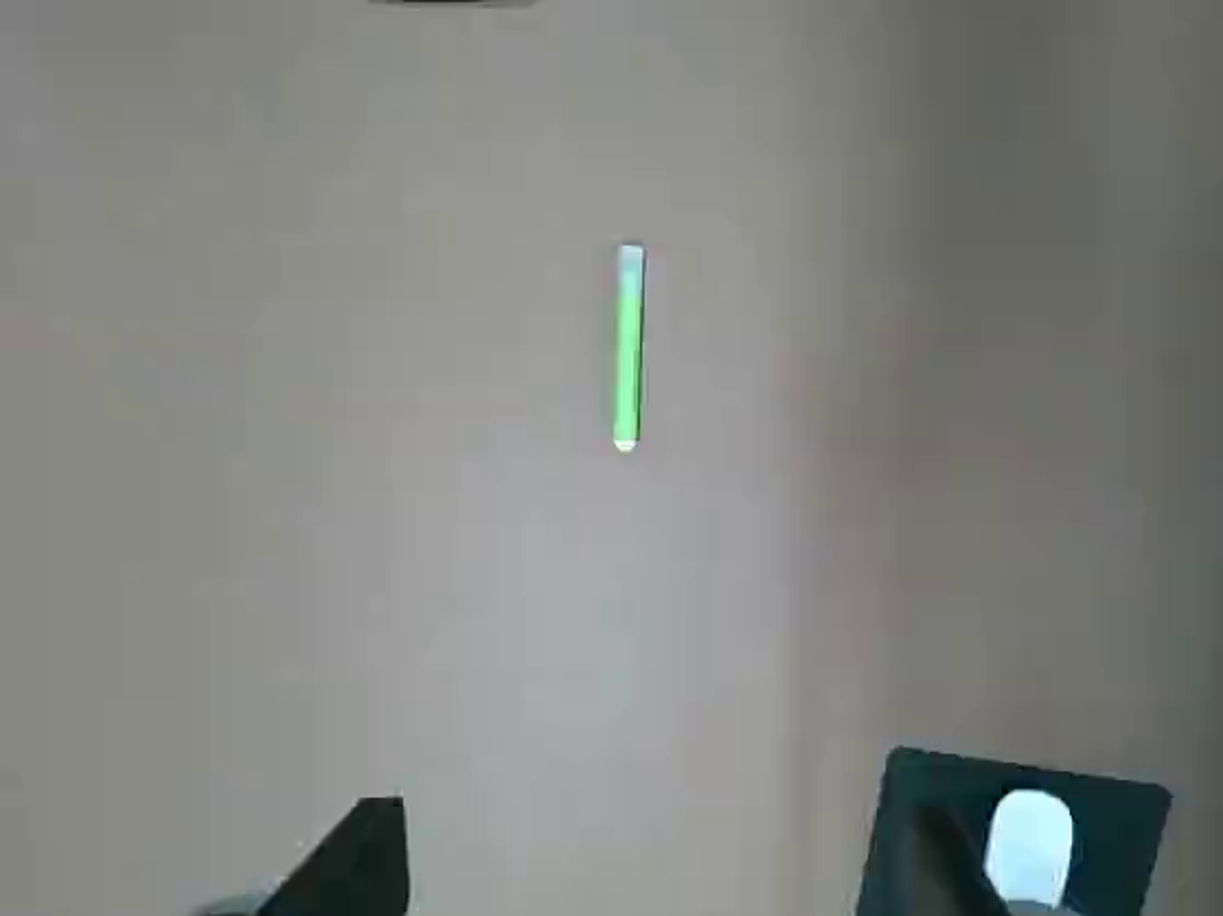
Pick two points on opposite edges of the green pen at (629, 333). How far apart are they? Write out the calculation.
Actual size ≈ 13.6 cm
Opposite edges: (626, 452), (632, 246)
Size in pixels = √((632 - 626)² + (452 - 246)²) = 206 px
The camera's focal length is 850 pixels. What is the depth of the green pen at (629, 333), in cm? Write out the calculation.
Distance from the camera = focal length · actual size / size in pixels = 850 · 13.6 / 206 = 56.1 cm
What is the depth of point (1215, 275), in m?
0.55
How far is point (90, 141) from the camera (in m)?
0.56
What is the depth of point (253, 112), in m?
0.56
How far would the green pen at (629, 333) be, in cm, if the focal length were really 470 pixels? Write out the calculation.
Distance from the camera = focal length · actual size / size in pixels = 470 · 13.6 / 206 = 31.0 cm
